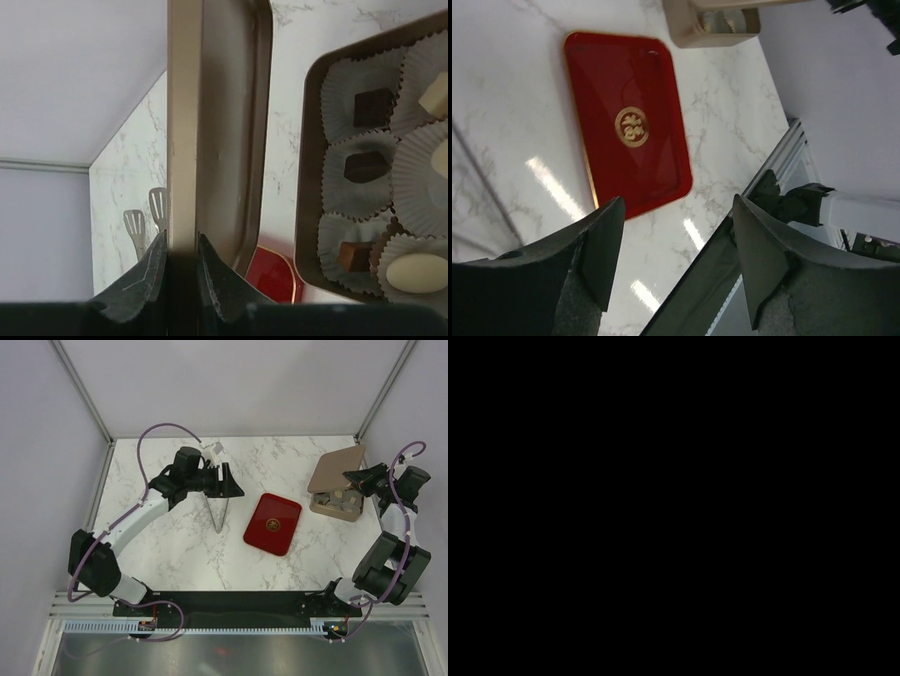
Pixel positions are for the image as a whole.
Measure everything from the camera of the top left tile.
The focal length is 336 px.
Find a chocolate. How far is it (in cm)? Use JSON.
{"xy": [415, 273], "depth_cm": 22.8}
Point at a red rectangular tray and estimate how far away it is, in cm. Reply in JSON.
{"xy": [278, 266], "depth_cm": 36.6}
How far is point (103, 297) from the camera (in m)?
0.08
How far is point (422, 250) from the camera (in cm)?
23.0
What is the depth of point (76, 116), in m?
0.81
